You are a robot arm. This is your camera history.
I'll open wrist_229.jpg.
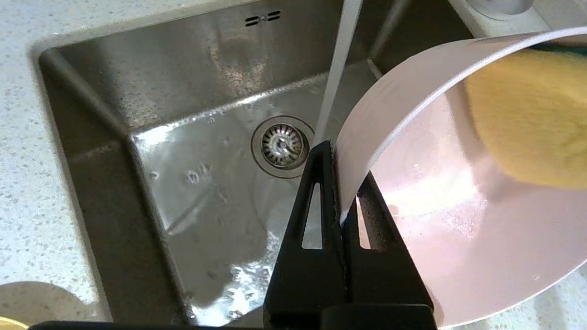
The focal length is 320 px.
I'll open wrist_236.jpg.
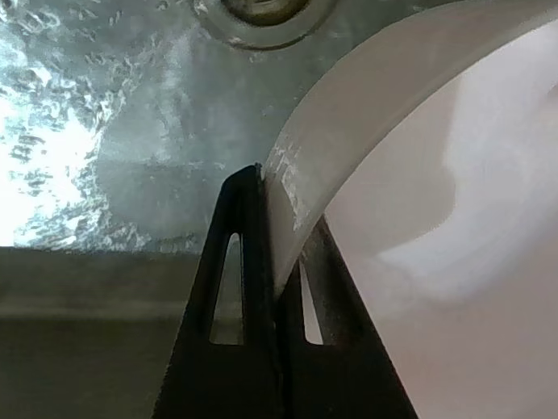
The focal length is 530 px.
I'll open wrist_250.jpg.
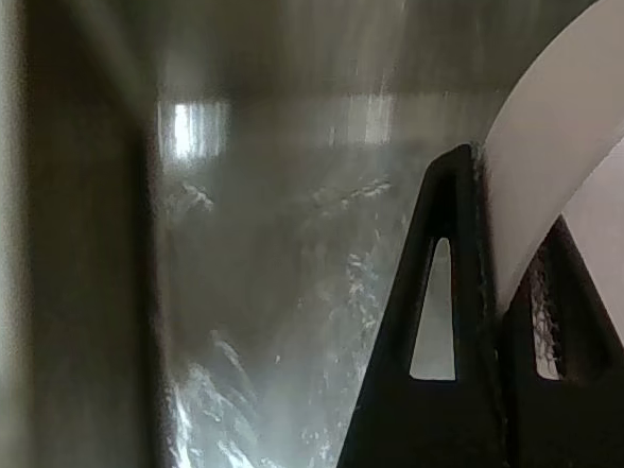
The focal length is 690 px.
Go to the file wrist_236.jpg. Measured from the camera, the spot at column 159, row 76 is 354 millimetres away.
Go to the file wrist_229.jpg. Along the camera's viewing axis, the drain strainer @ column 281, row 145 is 562 millimetres out.
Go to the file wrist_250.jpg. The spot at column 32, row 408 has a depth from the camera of 244 millimetres.
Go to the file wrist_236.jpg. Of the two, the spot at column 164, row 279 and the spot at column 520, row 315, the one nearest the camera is the spot at column 520, row 315.
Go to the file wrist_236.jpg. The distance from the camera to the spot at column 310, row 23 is 386 millimetres.
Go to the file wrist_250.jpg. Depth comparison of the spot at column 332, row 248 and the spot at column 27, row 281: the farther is the spot at column 332, row 248.
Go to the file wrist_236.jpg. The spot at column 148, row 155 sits 367 millimetres from the camera.
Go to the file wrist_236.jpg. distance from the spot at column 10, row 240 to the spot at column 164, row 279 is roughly 117 millimetres
